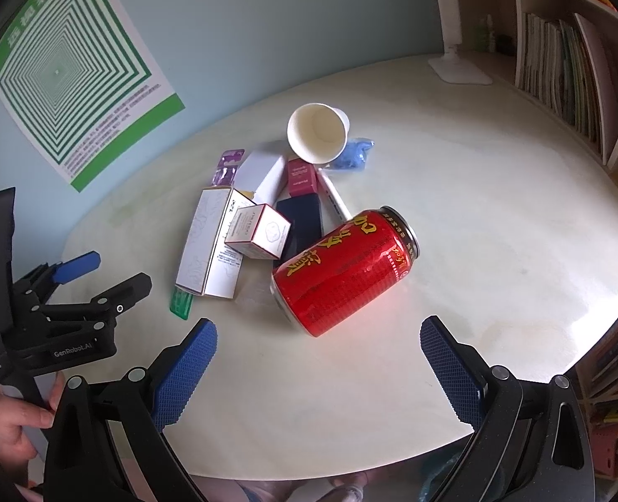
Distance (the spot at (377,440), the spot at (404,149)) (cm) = 32.9
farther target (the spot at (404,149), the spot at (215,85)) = spot at (215,85)
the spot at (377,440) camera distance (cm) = 16.0
